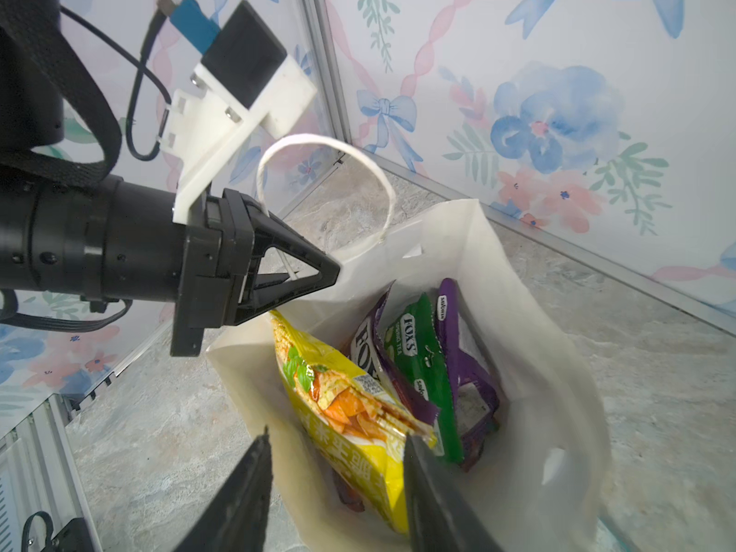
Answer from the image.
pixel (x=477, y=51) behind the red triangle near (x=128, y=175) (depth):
red triangle not visible
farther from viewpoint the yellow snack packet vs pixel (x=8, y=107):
the yellow snack packet
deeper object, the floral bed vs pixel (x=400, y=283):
not visible
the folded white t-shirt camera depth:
folded white t-shirt not visible
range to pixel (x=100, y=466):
417 millimetres
